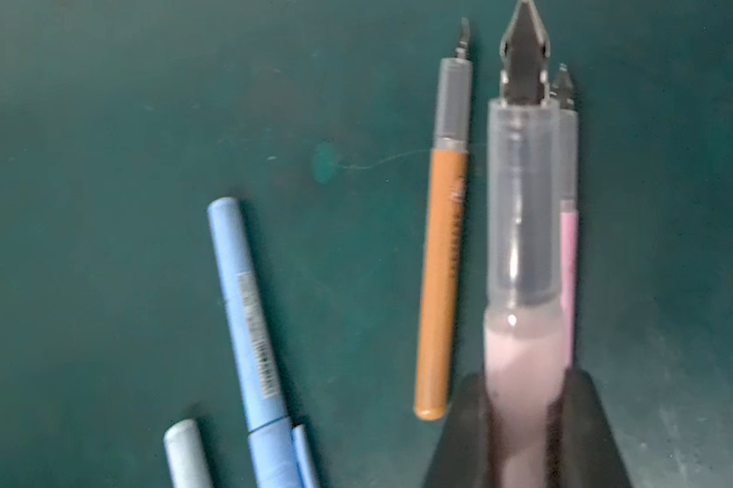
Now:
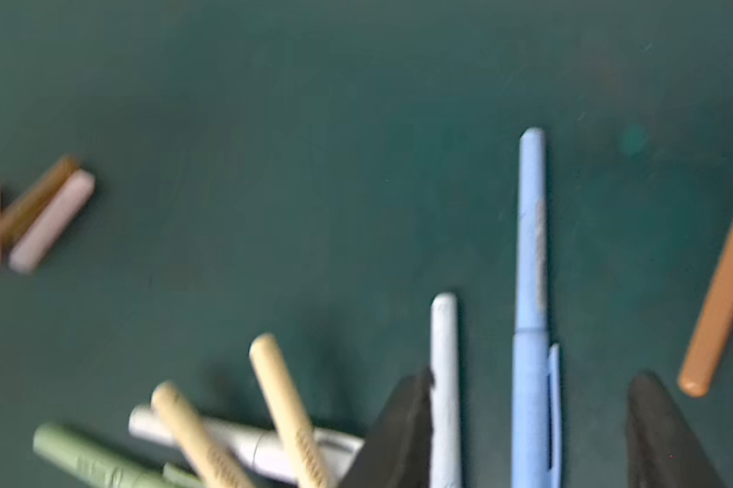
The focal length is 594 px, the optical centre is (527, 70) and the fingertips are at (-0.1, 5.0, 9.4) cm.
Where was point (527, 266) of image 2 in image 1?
[245, 355]
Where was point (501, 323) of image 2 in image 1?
[240, 427]
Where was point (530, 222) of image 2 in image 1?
[238, 304]
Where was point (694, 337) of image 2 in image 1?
[418, 361]
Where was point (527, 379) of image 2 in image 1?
[272, 481]
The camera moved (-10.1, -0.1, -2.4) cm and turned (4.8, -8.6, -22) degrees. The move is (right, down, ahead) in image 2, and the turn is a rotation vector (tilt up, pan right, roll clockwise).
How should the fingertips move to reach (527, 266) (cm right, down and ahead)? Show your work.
Match in image 1: (245, 355)
Lens distortion: small
With the camera's turn undone = (245, 355) rotated by (-4.8, 8.6, 22) degrees = (248, 287)
Parallax in x = 248 - 527 = -279 px
Pixels from centre = 248 - 527 = -279 px
Depth = (focal length * move right - pixels from centre * move ahead) / parallax = (594 * (-10.1) - (-279) * (-2.4)) / (-279) = (-5999.4 - 669.6) / (-279) = -6669 / (-279) = 23.9 cm
Right of the camera ~ 0.0 cm
Down from the camera ~ 7.4 cm
From the fingertips = (right, down, depth) - fingertips = (0.0, 7.4, 23.9) - (-0.1, 5.0, 9.4) = (0.1, 2.4, 14.5) cm
Between the fingers? no
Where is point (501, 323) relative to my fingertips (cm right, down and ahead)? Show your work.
Match in image 1: (240, 427)
Lens distortion: small
With the camera's turn undone = (240, 427) rotated by (-4.8, 8.6, 22) degrees = (216, 351)
Parallax in x = 216 - 501 = -285 px
Pixels from centre = 216 - 527 = -311 px
Depth = (focal length * move right - pixels from centre * move ahead) / parallax = (594 * (-10.1) - (-311) * (-2.4)) / (-285) = (-5999.4 - 746.4) / (-285) = -6745.8 / (-285) = 23.7 cm
Right of the camera ~ -1.0 cm
Down from the camera ~ 9.5 cm
From the fingertips = (right, down, depth) - fingertips = (-1.0, 9.5, 23.7) - (-0.1, 5.0, 9.4) = (-0.9, 4.5, 14.3) cm
Between the fingers? no
